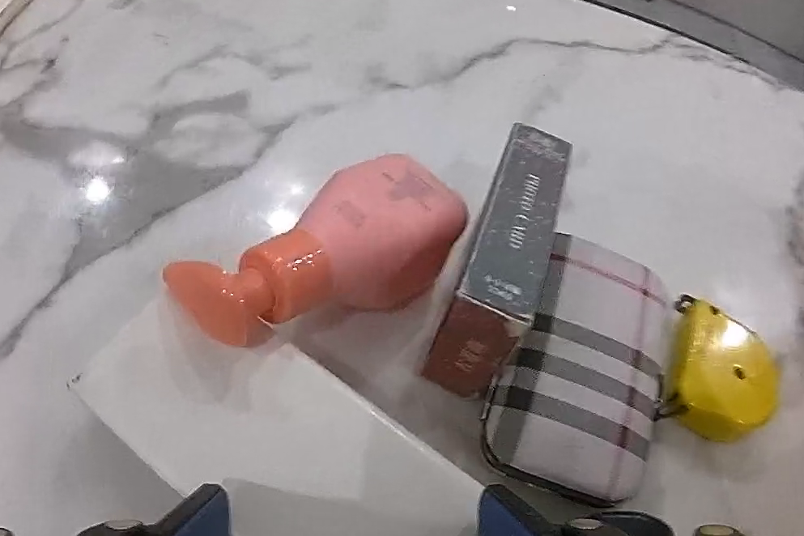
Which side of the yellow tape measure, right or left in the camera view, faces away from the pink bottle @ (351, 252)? Right
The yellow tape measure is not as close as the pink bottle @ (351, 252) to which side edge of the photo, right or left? Left
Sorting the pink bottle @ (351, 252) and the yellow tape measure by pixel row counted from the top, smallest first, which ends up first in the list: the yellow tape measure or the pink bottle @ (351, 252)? The pink bottle
